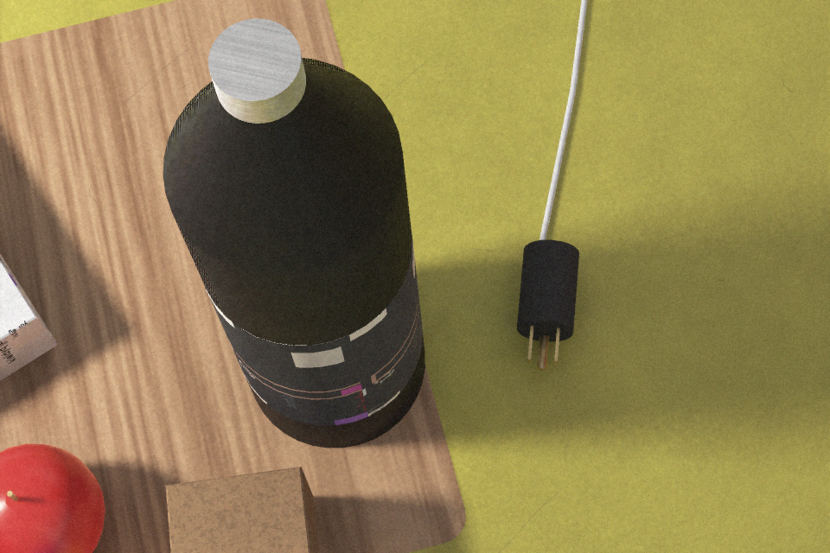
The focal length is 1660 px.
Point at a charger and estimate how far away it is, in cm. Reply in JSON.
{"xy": [547, 295], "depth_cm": 79.8}
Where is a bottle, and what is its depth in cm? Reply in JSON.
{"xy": [302, 235], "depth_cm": 58.0}
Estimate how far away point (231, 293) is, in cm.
62.5
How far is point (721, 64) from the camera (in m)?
0.874
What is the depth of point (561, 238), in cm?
84.2
